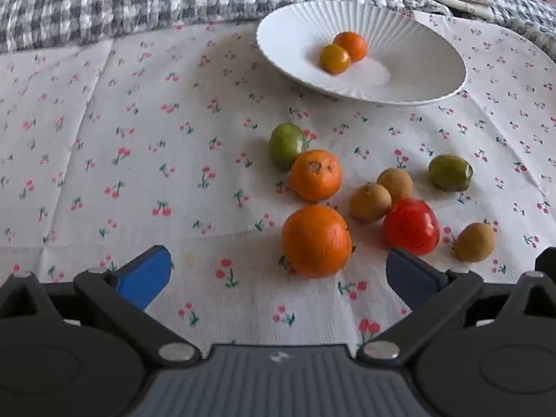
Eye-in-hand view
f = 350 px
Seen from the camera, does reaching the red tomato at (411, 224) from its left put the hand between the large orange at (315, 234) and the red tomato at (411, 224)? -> Yes
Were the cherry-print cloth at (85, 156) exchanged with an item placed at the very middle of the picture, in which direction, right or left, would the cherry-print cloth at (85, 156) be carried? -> Right
